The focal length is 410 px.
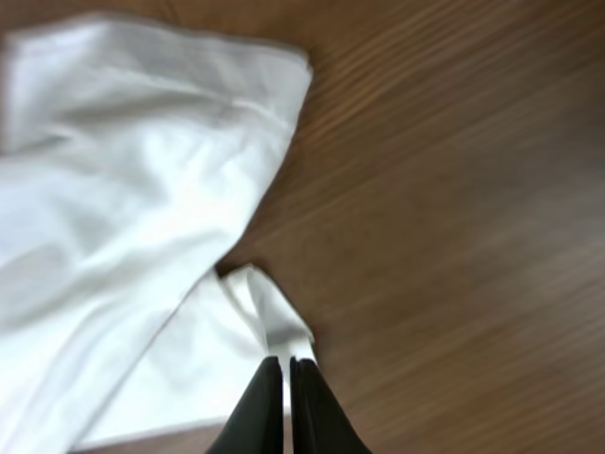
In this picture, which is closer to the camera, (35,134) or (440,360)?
(35,134)

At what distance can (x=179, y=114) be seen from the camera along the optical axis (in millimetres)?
147

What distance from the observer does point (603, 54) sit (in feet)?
0.585

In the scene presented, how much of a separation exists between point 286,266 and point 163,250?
6.3 centimetres

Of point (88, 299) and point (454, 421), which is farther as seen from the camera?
point (454, 421)

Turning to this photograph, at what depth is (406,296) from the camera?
20.5 cm

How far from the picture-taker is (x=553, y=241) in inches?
7.81

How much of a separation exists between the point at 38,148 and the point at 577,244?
0.794 ft

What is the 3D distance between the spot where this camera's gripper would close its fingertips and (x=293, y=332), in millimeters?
114

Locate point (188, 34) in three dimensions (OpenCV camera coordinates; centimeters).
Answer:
(-5.0, -8.3, 17.5)

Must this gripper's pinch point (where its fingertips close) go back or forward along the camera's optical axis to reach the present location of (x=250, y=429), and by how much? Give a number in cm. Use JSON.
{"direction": "back", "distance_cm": 3.4}

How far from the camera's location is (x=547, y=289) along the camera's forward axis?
8.03 inches

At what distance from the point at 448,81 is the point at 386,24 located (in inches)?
1.44

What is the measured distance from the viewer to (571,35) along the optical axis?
17.6 centimetres

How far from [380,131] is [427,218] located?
0.047 metres

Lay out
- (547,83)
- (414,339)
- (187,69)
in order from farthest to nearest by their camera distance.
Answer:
(414,339) → (547,83) → (187,69)

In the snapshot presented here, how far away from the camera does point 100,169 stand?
0.502 feet

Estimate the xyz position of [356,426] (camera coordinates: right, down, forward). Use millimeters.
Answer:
(29, 109, 223)

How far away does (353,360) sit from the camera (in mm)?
213

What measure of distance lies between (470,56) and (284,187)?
0.328ft

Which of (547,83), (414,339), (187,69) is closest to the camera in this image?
(187,69)

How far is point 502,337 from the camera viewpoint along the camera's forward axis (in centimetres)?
21.0

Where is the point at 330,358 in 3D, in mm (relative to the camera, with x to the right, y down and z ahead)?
(15, 69, 213)

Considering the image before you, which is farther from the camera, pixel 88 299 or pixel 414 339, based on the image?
pixel 414 339

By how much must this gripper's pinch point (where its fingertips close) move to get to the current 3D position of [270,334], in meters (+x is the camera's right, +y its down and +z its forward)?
(-0.014, 0.019, 0.109)

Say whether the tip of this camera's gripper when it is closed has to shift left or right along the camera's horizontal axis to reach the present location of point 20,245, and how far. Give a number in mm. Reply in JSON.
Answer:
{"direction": "left", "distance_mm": 113}

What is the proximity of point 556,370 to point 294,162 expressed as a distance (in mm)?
174
